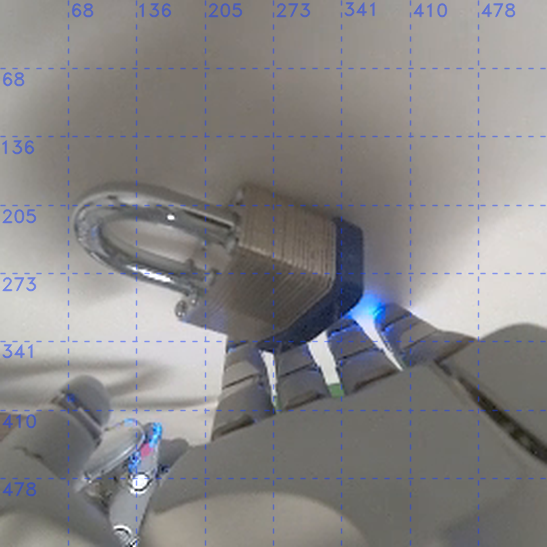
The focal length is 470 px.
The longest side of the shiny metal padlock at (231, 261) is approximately 7.0 centimeters.
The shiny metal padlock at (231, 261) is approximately 3.9 centimeters in width.
